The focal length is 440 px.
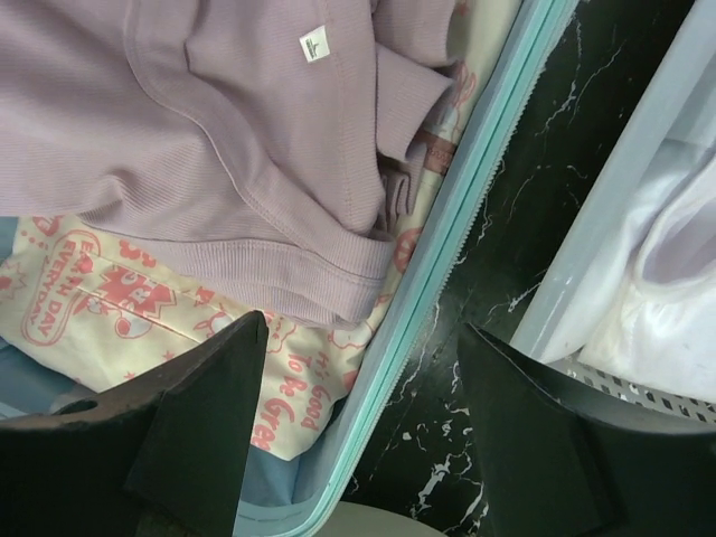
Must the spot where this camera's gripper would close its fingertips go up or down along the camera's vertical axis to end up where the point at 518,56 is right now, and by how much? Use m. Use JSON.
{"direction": "up", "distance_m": 0.091}

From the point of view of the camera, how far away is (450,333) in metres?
0.298

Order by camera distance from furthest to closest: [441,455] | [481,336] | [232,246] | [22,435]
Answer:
[441,455] → [232,246] → [481,336] → [22,435]

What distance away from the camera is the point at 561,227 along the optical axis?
26.9 cm

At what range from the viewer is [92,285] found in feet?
0.887

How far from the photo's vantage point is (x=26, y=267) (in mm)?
285

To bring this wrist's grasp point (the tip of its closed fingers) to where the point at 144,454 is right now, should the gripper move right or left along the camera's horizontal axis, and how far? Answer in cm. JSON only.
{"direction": "left", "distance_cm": 3.4}

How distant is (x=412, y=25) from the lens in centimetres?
18.8

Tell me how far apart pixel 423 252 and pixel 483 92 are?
0.219ft

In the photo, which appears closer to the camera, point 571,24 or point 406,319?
point 406,319

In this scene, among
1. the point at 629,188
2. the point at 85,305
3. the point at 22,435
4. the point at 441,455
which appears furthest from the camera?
the point at 441,455

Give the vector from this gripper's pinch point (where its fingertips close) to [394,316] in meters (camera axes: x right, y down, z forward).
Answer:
(0.016, -0.001, 0.044)

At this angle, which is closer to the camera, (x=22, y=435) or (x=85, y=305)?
(x=22, y=435)

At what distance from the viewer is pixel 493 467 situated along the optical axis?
109mm

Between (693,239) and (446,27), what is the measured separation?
0.151 m

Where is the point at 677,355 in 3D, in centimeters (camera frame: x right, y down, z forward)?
(17.1, 4.4, 23.5)

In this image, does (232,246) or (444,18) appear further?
(232,246)

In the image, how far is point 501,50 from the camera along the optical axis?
0.166 m

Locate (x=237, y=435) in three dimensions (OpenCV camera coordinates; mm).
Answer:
(-34, 45, 120)

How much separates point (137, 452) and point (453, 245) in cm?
12.1

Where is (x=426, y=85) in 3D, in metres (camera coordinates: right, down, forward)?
(0.027, -0.077, 0.180)

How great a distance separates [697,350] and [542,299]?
0.409 ft

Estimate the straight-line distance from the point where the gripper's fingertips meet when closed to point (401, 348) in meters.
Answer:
0.032

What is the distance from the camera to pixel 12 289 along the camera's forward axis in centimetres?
28.2

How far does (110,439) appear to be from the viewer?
61mm

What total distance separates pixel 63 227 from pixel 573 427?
32.0 cm

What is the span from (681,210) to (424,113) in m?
0.113
